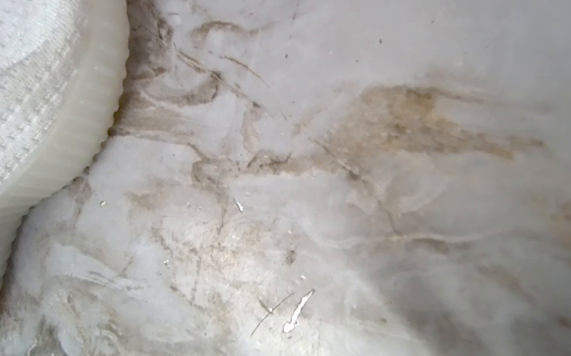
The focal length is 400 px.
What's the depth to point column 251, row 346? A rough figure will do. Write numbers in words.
fifteen centimetres
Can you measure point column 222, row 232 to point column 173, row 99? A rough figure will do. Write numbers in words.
six centimetres
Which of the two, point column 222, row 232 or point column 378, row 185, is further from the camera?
point column 222, row 232
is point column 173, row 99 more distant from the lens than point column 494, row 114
yes
